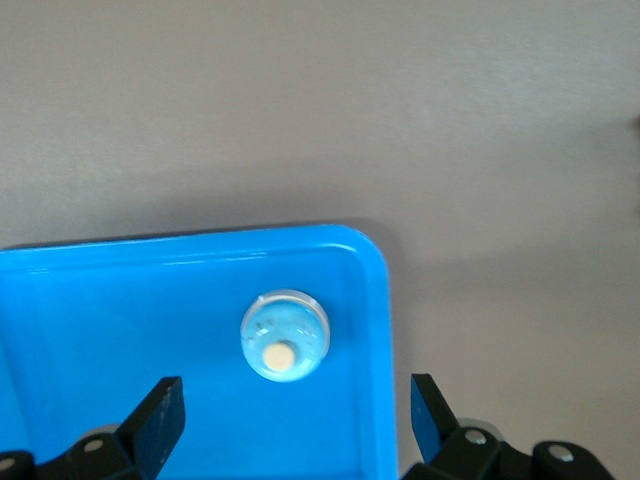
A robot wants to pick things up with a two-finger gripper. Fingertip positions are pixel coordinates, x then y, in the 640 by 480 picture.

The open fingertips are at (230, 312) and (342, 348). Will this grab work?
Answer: Yes

